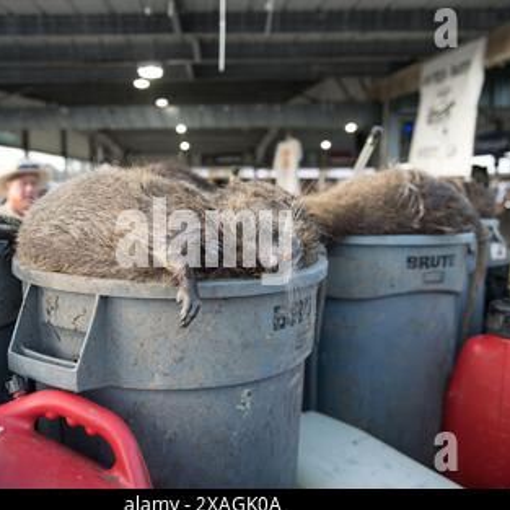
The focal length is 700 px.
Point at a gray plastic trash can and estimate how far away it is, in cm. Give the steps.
Position in the image: (181, 370)
Edge pixels: (18, 318), (298, 406)
Size in pixels = sqrt((298 - 18)^2 + (406 - 318)^2) = 294 px
Physical size: about 51.4 cm
Depth = focal length * physical size / size in pixels = 700 * 51.4 / 294 = 122.4 cm
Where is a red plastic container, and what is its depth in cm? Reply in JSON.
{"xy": [43, 452], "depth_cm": 110.5}
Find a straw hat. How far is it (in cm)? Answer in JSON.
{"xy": [15, 171], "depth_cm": 339.1}
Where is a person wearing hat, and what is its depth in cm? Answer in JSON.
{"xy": [17, 188], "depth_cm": 329.9}
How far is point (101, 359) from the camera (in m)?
1.188
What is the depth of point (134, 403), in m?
1.215
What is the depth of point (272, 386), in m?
1.273
